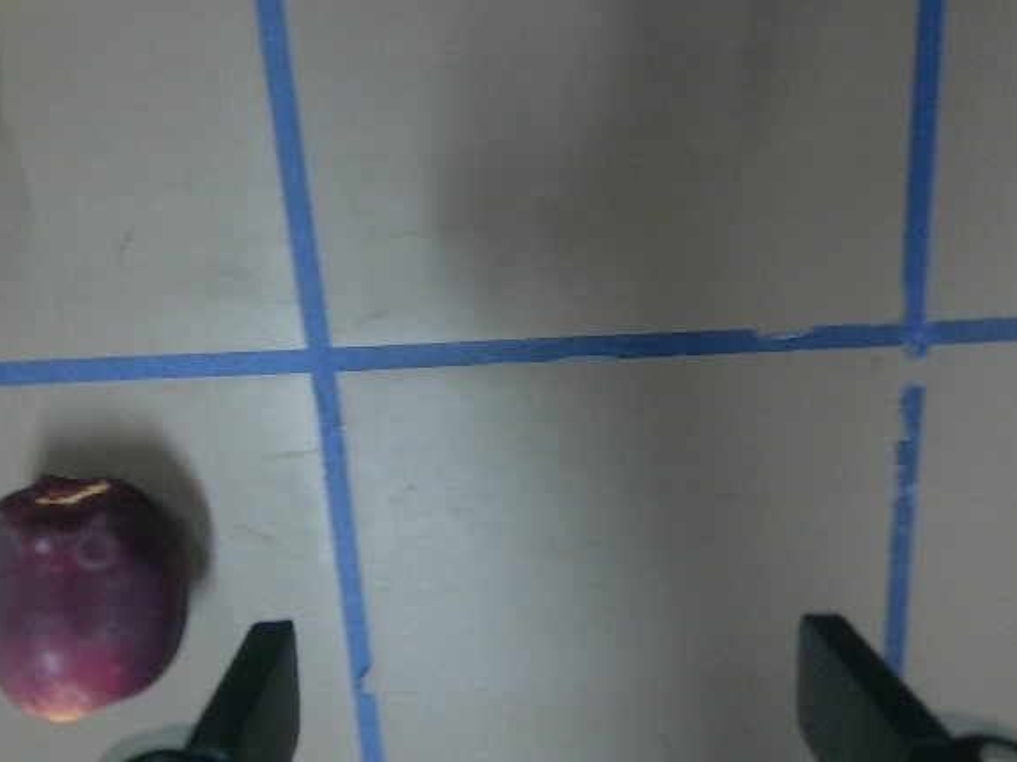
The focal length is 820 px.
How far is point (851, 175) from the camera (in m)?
0.299
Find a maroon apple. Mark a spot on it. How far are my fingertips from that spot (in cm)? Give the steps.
Where the fingertips would meet: pixel (542, 635), depth ≈ 16.0 cm
Maroon apple: pixel (78, 594), depth ≈ 28.7 cm
Ahead = object depth − fingertip depth = 28.7 − 16.0 = 12.7 cm
Right of the fingertips ≈ -15.2 cm
Down from the fingertips ≈ 3.1 cm
Distance = √(ahead² + right² + down²) = √(12.7² + (-15.2)² + 3.1²) = 20.0 cm
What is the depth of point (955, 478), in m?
0.333
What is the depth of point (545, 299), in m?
0.310
